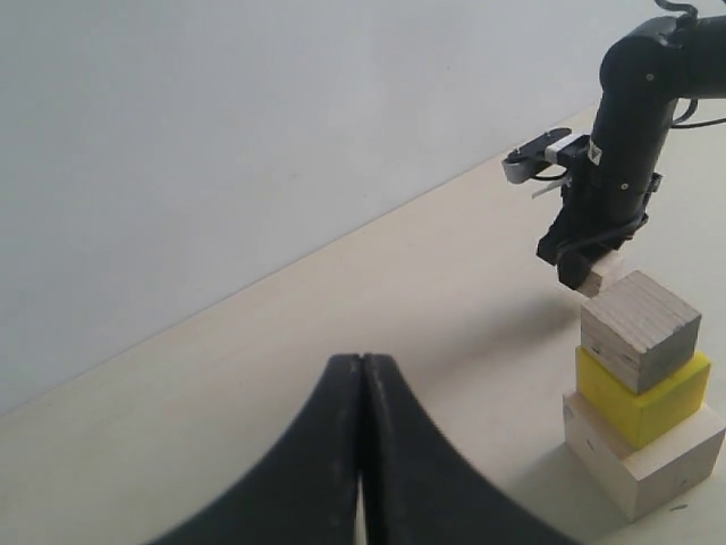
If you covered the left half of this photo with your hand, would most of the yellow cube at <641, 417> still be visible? Yes.
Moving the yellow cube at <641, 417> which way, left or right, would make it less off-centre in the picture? Left.
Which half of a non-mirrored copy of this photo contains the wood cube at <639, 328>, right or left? Right.
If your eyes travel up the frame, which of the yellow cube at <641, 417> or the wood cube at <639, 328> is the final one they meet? The wood cube.
